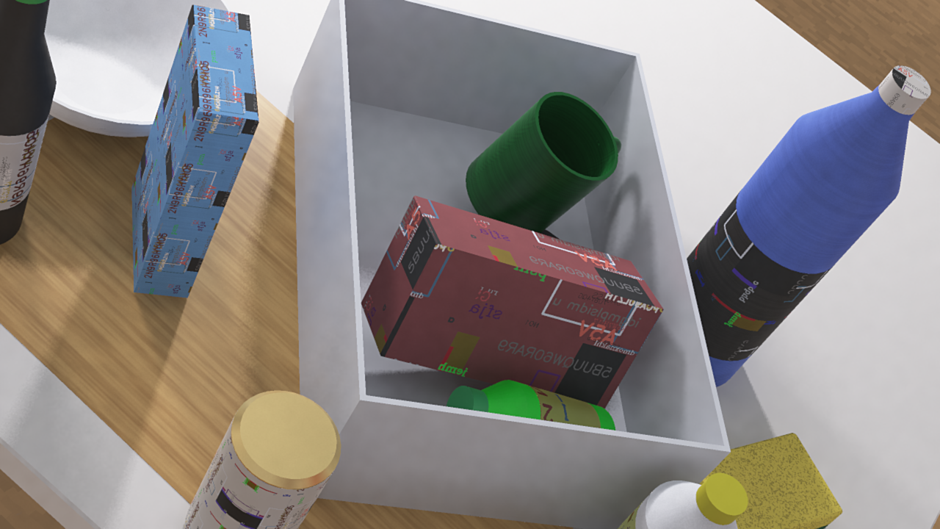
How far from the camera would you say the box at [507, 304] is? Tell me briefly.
About 101.0 cm from the camera.
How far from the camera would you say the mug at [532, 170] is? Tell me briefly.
About 109.7 cm from the camera.
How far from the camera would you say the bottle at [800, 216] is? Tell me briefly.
About 103.0 cm from the camera.
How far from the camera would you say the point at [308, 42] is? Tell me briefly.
About 125.0 cm from the camera.
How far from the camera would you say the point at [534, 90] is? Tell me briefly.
About 123.1 cm from the camera.
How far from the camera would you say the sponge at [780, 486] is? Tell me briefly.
About 110.8 cm from the camera.
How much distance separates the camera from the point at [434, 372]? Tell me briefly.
Somewhere near 107.9 cm.
